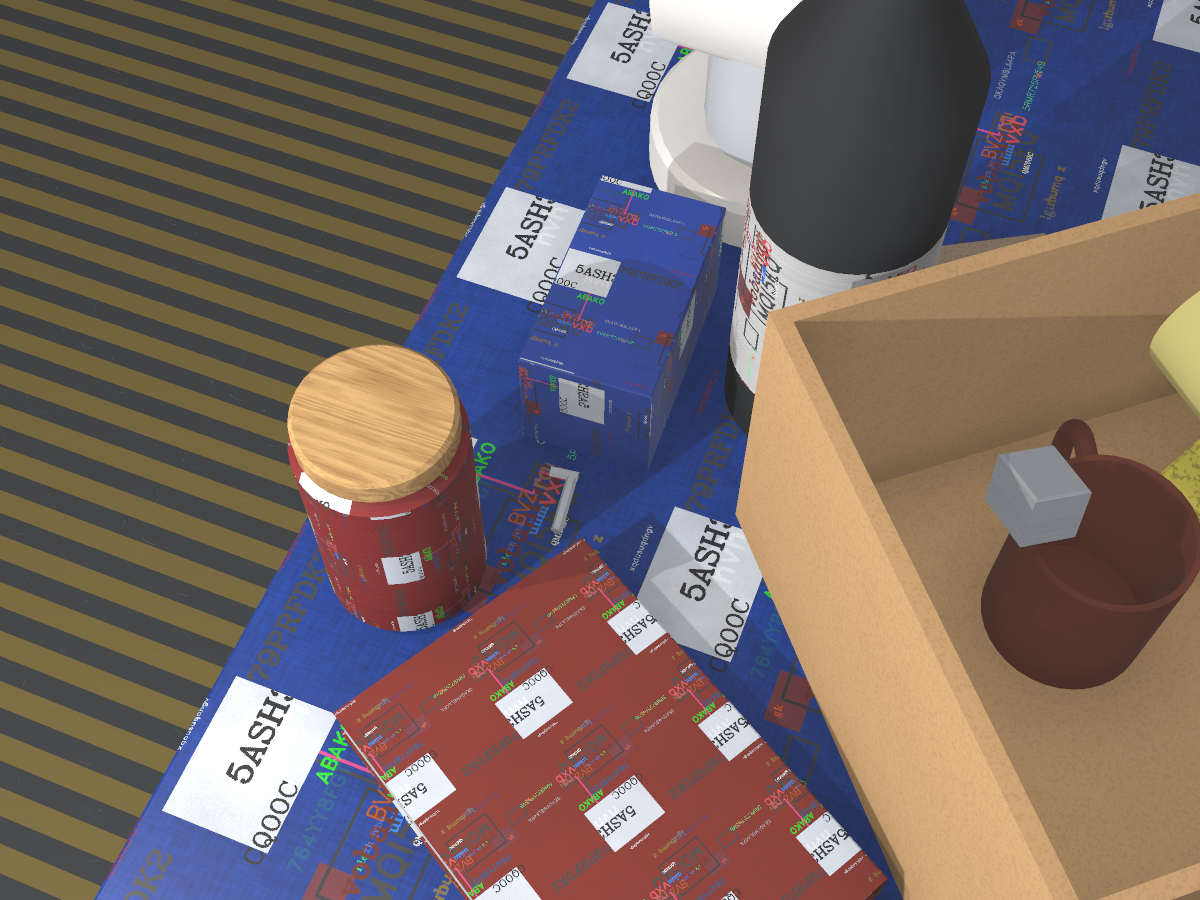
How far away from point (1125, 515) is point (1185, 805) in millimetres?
132

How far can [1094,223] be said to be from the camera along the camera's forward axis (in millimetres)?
638

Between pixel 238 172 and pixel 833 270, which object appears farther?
pixel 238 172

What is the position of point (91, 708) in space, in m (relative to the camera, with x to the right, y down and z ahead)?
(-0.465, 0.236, 1.392)

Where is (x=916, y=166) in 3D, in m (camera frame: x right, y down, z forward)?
(0.122, -0.109, 0.587)

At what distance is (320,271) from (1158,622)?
3.813 ft

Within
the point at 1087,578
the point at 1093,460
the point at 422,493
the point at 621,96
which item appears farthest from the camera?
the point at 621,96

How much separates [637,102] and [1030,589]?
39.5 cm

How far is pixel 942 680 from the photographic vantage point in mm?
537

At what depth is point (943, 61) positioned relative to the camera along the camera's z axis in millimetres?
564

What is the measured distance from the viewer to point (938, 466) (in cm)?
77.0

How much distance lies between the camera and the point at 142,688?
4.599 feet

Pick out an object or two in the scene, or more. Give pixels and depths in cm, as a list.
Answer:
- jar [389, 485]: 61.0 cm
- block [1037, 496]: 62.1 cm

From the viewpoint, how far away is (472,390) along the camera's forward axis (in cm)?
79.7

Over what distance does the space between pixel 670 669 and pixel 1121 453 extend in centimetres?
26.7

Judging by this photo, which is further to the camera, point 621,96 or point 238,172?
point 238,172

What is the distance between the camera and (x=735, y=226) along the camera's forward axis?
2.717 feet

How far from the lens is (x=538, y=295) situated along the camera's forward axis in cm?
82.9
